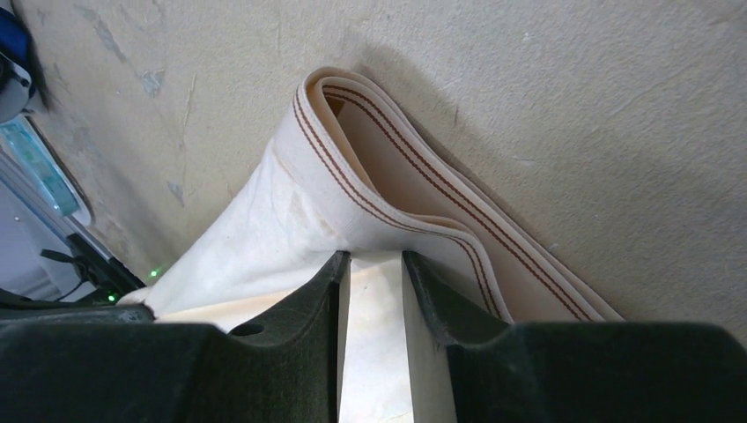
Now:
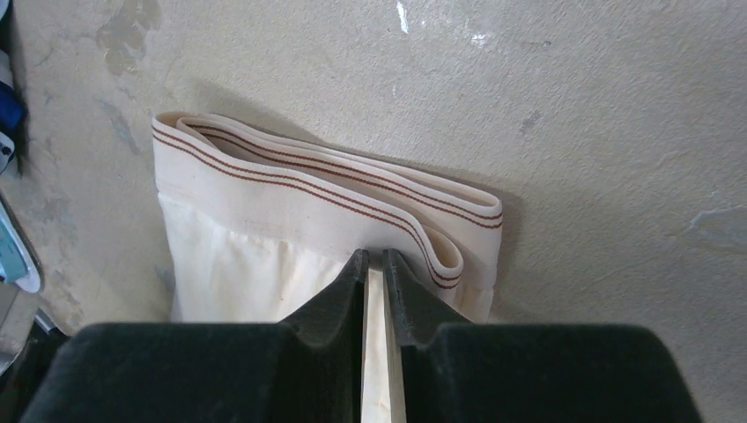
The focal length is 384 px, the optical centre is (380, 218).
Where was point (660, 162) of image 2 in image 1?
out of view
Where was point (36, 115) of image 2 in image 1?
[39, 40]
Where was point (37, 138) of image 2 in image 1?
[47, 66]
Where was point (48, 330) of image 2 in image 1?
[107, 259]
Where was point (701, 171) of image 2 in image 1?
out of view
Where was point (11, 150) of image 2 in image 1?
[28, 81]
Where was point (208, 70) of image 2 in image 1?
out of view
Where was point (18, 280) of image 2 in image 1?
[74, 214]
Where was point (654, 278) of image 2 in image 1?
[691, 99]
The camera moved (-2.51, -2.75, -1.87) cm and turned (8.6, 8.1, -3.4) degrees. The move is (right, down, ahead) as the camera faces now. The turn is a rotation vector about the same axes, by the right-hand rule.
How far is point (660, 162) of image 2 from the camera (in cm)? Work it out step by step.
In image 1: out of view, so can't triangulate
Depth ≈ 10.4 cm
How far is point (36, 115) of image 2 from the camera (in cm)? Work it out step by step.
In image 1: (39, 40)
Lens distortion: small
Without the rotation = (39, 40) rotated by (-8.6, -8.1, 3.4) degrees = (-33, 63)
Parallax in x = -33 - 36 = -69 px
Pixels from centre = -33 - 380 = -413 px
Depth = (focal length · move right - pixels from centre · move ahead) / parallax = (384 · (-2.51) - (-413) · (-1.87)) / (-69) = (-963.84 - 772.31) / (-69) = -1736.15 / (-69) = 25.2 cm
